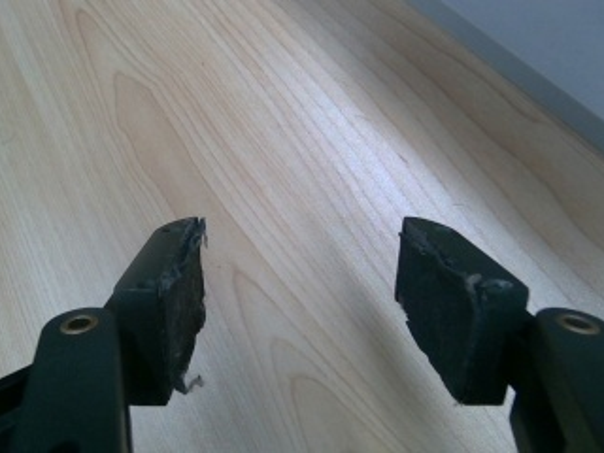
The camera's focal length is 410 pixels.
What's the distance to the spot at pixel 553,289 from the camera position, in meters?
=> 0.14 meters
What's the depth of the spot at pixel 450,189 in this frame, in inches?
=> 6 inches
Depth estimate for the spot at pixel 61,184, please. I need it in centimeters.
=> 19 centimeters
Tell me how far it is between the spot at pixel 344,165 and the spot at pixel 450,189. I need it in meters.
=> 0.04 meters
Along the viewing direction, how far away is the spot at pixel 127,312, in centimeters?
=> 7 centimeters
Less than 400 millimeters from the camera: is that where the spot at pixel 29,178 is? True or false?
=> true
